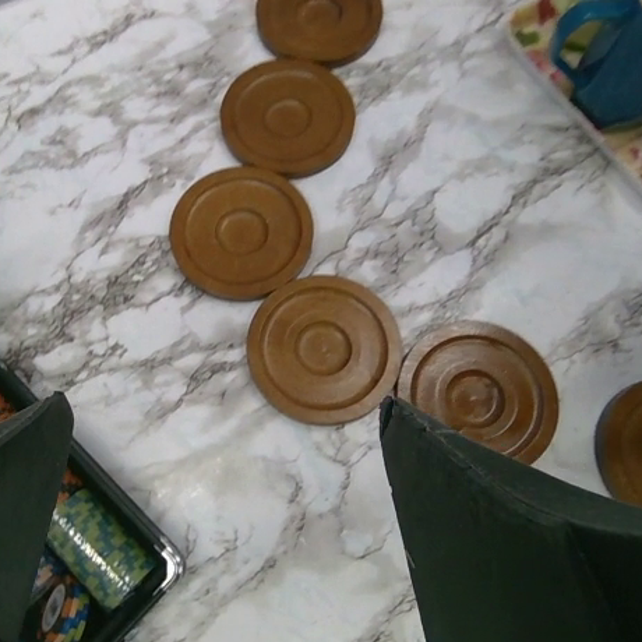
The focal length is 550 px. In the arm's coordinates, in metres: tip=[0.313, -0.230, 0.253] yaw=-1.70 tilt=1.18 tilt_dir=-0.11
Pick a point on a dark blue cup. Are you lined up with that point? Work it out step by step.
Dark blue cup: pixel (632, 70)
Where the gripper would land if it went straight down: (254, 473)
Offset right in the image ≈ 0.261 m
Offset up in the image ≈ 0.260 m
Image right, in the arm's axes = (cos(yaw), sin(yaw)) = (cos(-1.70), sin(-1.70)) = (-0.129, -0.992)
Image up, in the arm's axes = (-sin(yaw), cos(yaw)) = (0.992, -0.129)
Move = offset right · image right + offset up · image up = 0.261 · (-0.129, -0.992) + 0.260 · (0.992, -0.129) = (0.224, -0.292) m
Target = tip + move = (0.313, -0.230) + (0.224, -0.292) = (0.537, -0.522) m
Distance to move = √(0.224² + (-0.292)²) = 0.368 m
Lined up (within 0.02 m)? 0.368 ≥ 0.02, so no
